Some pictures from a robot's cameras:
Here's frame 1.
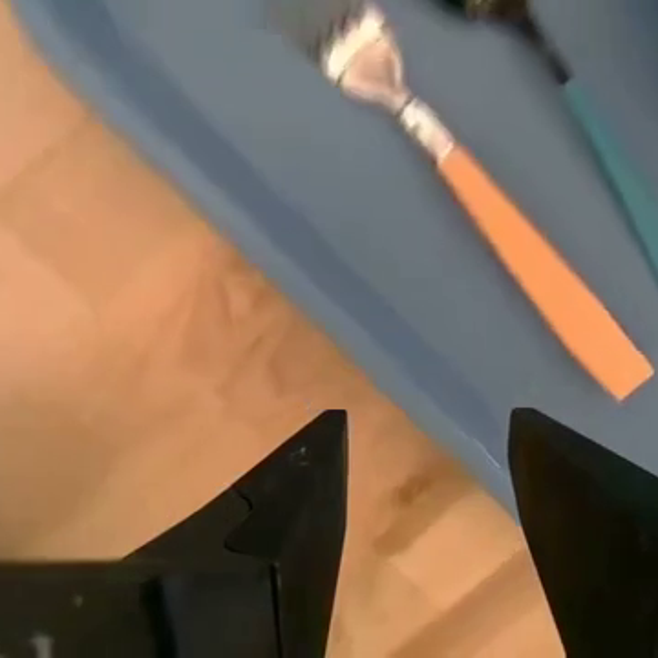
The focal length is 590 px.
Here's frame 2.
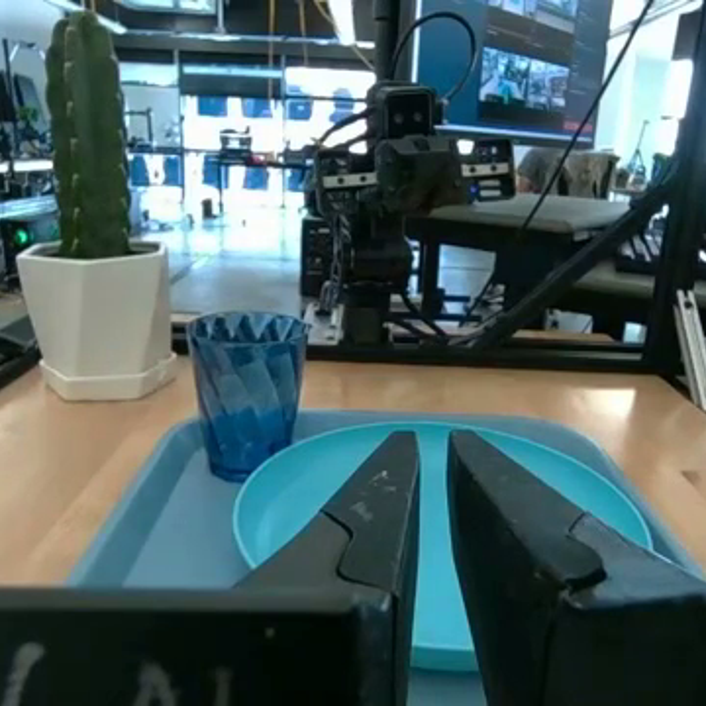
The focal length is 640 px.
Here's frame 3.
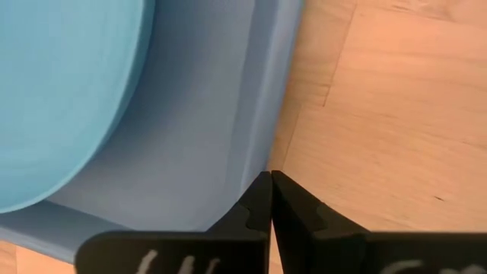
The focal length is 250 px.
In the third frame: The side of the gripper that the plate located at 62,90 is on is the left.
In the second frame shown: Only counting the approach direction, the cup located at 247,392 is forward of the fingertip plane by 12.0 inches.
